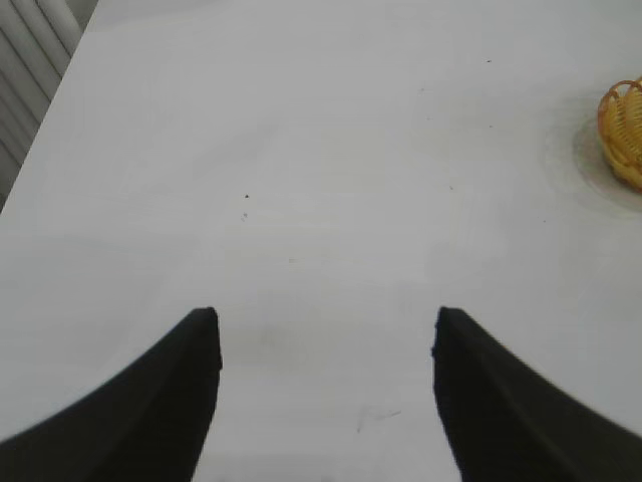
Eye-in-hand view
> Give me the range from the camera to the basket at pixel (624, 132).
Around 40.5 cm.
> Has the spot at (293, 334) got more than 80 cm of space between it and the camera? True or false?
False.
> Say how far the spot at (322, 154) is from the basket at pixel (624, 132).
Around 23.8 cm.
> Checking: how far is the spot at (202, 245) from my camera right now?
Around 39.3 cm.
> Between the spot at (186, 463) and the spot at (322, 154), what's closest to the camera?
The spot at (186, 463).
